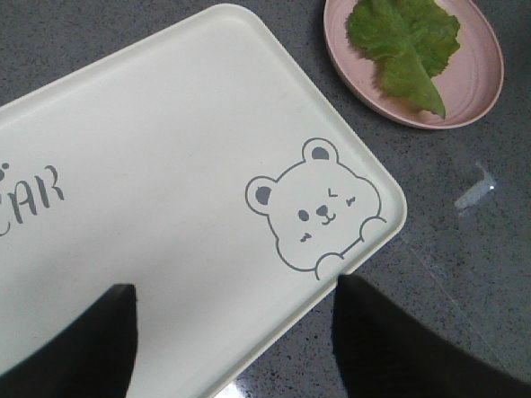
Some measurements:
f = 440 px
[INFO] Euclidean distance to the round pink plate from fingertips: 45.0 centimeters
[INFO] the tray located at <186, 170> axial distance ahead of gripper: 25.3 centimeters
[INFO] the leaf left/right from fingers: 18.2 centimeters to the right
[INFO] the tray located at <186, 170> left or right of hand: Left
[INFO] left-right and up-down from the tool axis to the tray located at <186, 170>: 3.5 centimeters to the left; 4.3 centimeters down
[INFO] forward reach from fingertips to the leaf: 37.5 centimeters
